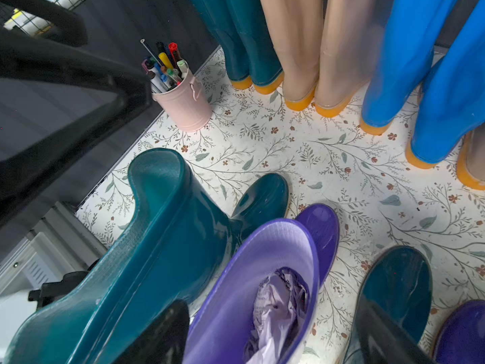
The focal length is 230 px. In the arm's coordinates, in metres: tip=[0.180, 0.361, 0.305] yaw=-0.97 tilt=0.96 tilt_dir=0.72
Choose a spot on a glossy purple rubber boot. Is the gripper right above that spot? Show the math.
Glossy purple rubber boot: pixel (479, 348)
Spot straight below the gripper: (309, 312)
Error right in the image: about 0.198 m
Error up in the image: about -0.034 m
Image right, in the arm's axes = (cos(yaw), sin(yaw)) = (cos(-0.97), sin(-0.97)) = (0.565, -0.825)
Image up, in the arm's axes = (-sin(yaw), cos(yaw)) = (0.825, 0.565)
Move = error right * image right + error up * image up = 0.198 * (0.565, -0.825) + (-0.034) * (0.825, 0.565) = (0.084, -0.183) m
New position = tip + move = (0.180, 0.361) + (0.084, -0.183) = (0.264, 0.178) m
Length of the move = sqrt(0.084^2 + (-0.183)^2) = 0.201 m
Lined up (within 0.02 m)? 0.201 >= 0.02, so no
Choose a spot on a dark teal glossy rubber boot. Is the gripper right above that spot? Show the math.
Dark teal glossy rubber boot: pixel (181, 237)
Spot straight below the gripper: (309, 312)
Error right in the image: about -0.080 m
Error up in the image: about 0.046 m
Image right, in the arm's axes = (cos(yaw), sin(yaw)) = (cos(-0.97), sin(-0.97)) = (0.565, -0.825)
Image up, in the arm's axes = (-sin(yaw), cos(yaw)) = (0.825, 0.565)
Move = error right * image right + error up * image up = -0.080 * (0.565, -0.825) + 0.046 * (0.825, 0.565) = (-0.007, 0.092) m
New position = tip + move = (0.180, 0.361) + (-0.007, 0.092) = (0.173, 0.453) m
Length of the move = sqrt((-0.007)^2 + 0.092^2) = 0.092 m
Lined up (within 0.02 m)? 0.092 >= 0.02, so no
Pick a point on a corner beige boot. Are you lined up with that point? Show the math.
Corner beige boot: pixel (291, 4)
Spot straight below the gripper: (309, 312)
Error right in the image: about 0.008 m, ignoring height (the point only appears left of the landing spot because of the viewpoint)
Error up in the image: about 0.364 m
Image right, in the arm's axes = (cos(yaw), sin(yaw)) = (cos(-0.97), sin(-0.97)) = (0.565, -0.825)
Image up, in the arm's axes = (-sin(yaw), cos(yaw)) = (0.825, 0.565)
Move = error right * image right + error up * image up = 0.008 * (0.565, -0.825) + 0.364 * (0.825, 0.565) = (0.305, 0.199) m
New position = tip + move = (0.180, 0.361) + (0.305, 0.199) = (0.485, 0.560) m
Length of the move = sqrt(0.305^2 + 0.199^2) = 0.364 m
Lined up (within 0.02 m)? 0.364 >= 0.02, so no
